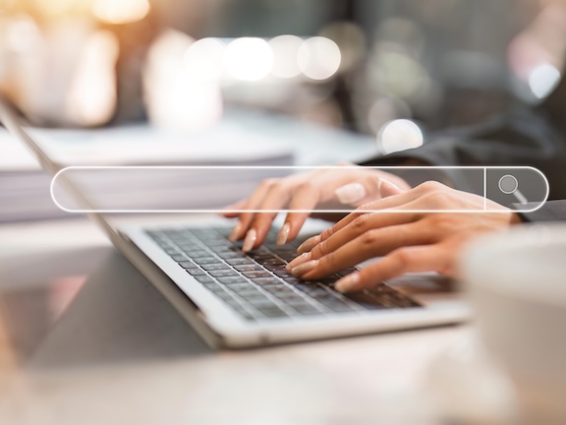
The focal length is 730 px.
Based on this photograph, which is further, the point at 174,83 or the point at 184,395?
the point at 174,83

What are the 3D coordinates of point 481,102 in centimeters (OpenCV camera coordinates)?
(58, -32, 212)

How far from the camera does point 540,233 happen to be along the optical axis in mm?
290

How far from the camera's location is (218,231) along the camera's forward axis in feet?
1.97

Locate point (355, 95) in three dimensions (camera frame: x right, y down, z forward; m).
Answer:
(0.23, -0.36, 2.29)

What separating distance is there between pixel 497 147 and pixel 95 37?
601 mm

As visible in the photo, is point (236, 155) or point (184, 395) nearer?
point (184, 395)

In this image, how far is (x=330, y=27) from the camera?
242 centimetres

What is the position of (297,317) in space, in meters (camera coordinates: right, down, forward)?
(0.01, 0.06, 0.40)

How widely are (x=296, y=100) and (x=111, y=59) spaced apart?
111 cm

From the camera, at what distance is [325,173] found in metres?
0.50

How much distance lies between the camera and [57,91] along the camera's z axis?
1.02 metres

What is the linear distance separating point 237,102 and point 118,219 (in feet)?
5.09

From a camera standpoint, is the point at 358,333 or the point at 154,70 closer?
the point at 358,333

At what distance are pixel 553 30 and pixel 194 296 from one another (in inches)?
64.9

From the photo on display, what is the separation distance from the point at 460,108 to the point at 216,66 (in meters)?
0.75

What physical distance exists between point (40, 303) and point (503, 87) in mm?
1787

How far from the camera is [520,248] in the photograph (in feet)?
0.92

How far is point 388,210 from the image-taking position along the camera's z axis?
1.54ft

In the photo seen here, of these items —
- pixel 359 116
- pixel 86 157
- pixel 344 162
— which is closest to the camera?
pixel 344 162

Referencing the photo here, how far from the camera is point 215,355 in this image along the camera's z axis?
0.39m

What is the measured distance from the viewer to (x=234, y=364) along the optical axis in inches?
14.9

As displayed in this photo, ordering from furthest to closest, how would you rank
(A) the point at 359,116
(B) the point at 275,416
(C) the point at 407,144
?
1. (A) the point at 359,116
2. (C) the point at 407,144
3. (B) the point at 275,416
